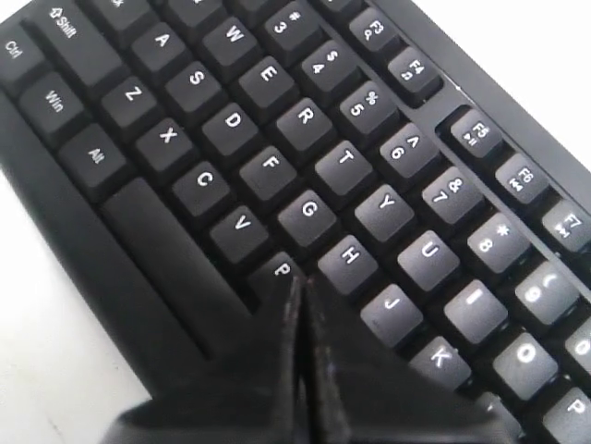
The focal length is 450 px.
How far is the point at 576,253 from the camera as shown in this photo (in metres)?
0.14

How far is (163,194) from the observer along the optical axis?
0.478 feet

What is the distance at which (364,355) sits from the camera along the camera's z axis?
0.08m

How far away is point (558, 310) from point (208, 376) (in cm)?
10.9

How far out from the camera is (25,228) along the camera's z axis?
0.526ft

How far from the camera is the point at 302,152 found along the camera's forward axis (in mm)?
145

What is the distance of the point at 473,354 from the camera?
0.13m

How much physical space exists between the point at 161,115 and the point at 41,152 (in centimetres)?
4.2

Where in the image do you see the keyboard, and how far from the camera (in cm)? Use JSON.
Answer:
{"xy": [231, 121], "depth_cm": 14.7}

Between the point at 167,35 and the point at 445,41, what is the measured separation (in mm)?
93

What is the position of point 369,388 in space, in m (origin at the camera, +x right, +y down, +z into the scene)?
(0.011, 0.026, 0.064)

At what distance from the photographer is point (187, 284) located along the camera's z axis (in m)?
0.14

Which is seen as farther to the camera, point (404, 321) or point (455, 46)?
point (455, 46)

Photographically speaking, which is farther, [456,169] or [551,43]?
[551,43]

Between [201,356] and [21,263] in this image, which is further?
[21,263]

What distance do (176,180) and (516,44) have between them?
0.14 metres

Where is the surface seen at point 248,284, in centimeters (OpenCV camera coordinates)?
(-1.4, 2.5, 13.8)

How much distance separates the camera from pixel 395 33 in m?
0.15
